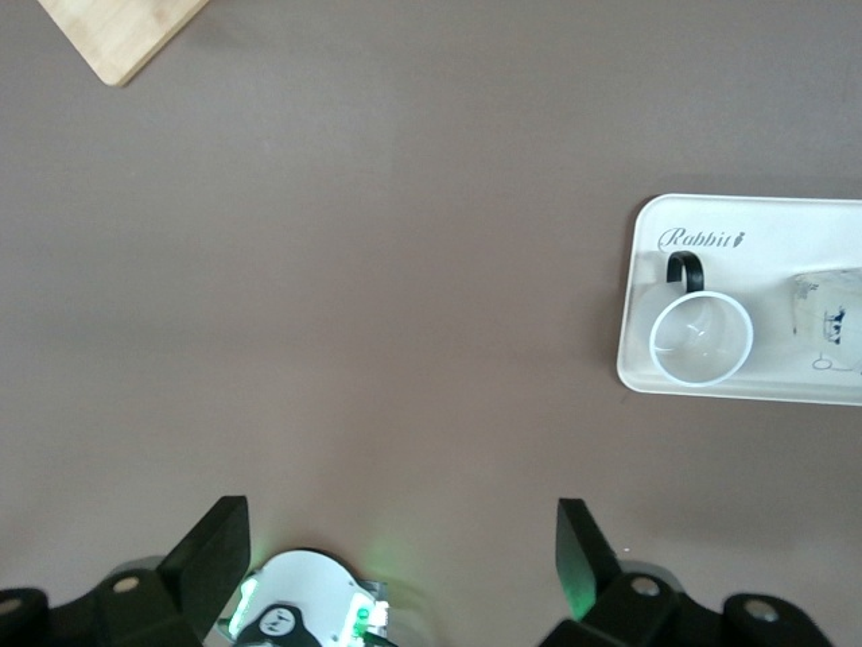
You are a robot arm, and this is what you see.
**Question:** How much does the wrist need to advance for the fingertips to be even with the black handle? (Unit: mm)
**Answer:** About 357 millimetres, forward only.

**Question:** What lateral correction lines the TCP up with the black handle? (Unit: mm)
**Answer:** 251 millimetres to the right, approximately.

**Question:** How much should the hand move up or down, in its own frame, to line up with the black handle? (Unit: mm)
**Answer:** Offset is 100 millimetres up.

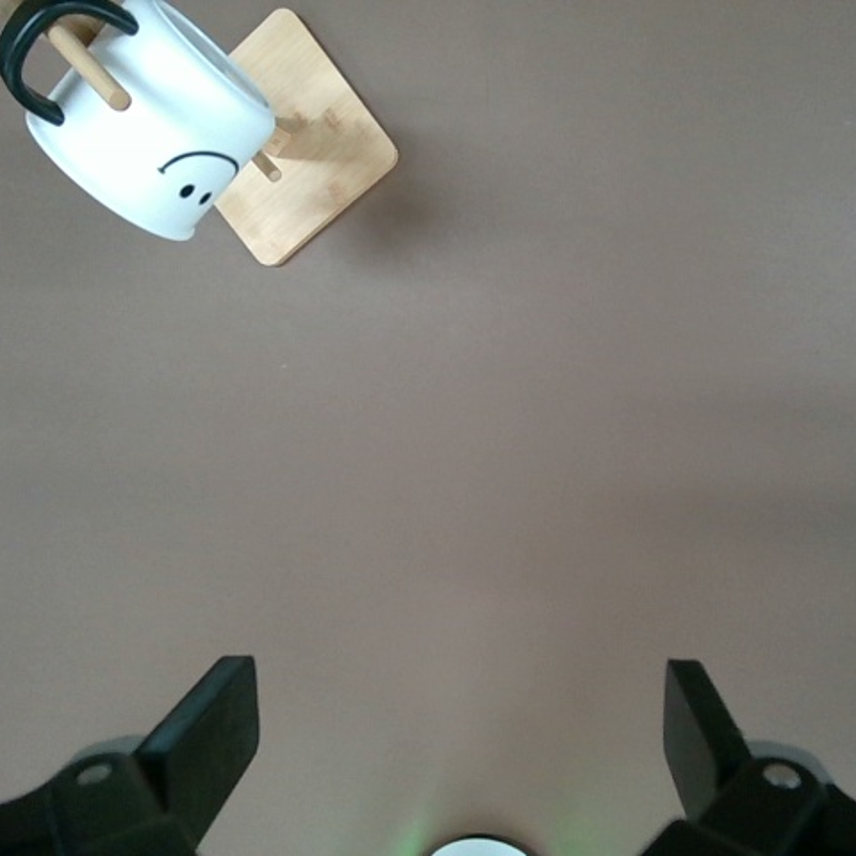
**Question:** How much does the wrist need to advance for the fingertips to be even with the black handle? (Unit: mm)
**Answer:** About 162 millimetres, forward only.

**Question:** What lateral correction lines the TCP up with the black handle? (Unit: mm)
**Answer:** 210 millimetres to the left, approximately.

**Question:** How much should the hand move up or down, in its own frame, to line up with the cup? (Unit: mm)
**Answer:** Offset is 179 millimetres up.

